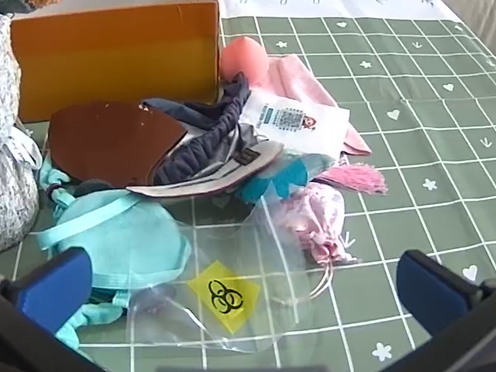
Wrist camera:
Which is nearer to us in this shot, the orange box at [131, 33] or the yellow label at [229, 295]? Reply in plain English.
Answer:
When the orange box at [131, 33] and the yellow label at [229, 295] are compared by distance to the camera, the closer is the yellow label.
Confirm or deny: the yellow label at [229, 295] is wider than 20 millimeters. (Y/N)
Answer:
Y
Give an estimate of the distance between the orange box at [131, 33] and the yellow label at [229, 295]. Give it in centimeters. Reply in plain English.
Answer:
Between the orange box at [131, 33] and the yellow label at [229, 295], the distance is 23.4 centimeters.
